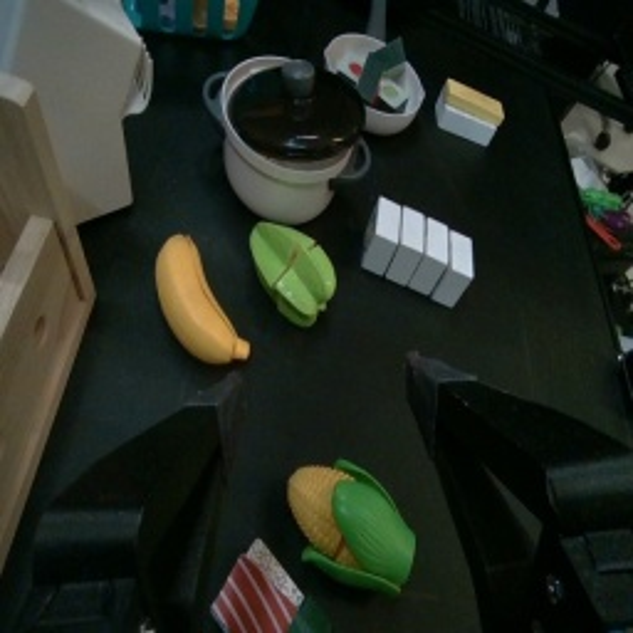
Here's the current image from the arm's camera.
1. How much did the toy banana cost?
I can't tell the banana's price from this photo.
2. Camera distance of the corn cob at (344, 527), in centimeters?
It's about 21.8 cm away.
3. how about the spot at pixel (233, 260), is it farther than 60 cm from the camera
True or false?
false
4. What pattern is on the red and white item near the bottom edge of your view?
Stripes
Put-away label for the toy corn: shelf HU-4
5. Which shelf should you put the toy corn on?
Shelf HU-4
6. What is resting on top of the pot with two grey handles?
A dark lid with a grey knob is on top of the pot.
